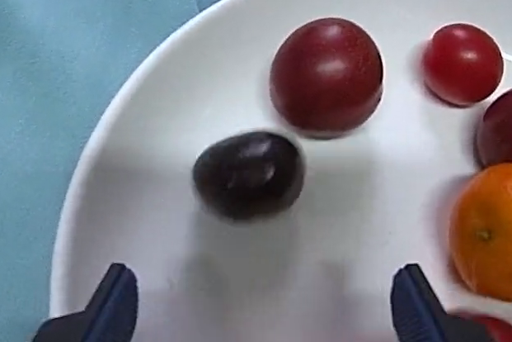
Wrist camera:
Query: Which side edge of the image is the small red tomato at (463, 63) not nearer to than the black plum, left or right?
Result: left
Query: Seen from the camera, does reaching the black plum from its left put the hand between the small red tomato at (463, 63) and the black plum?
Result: no
